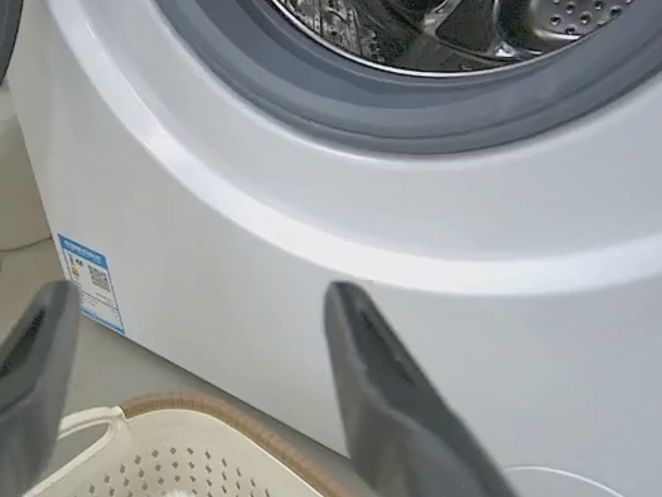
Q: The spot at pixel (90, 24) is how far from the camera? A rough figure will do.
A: 42 centimetres from the camera.
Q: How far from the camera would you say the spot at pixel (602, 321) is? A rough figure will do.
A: That's 34 centimetres.
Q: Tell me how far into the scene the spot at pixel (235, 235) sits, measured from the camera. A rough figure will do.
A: Around 44 centimetres.
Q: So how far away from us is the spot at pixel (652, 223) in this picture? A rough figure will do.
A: Roughly 32 centimetres.
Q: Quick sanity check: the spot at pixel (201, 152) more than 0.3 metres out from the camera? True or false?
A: true
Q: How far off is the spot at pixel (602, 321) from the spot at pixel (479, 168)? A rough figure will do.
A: That's roughly 10 centimetres.
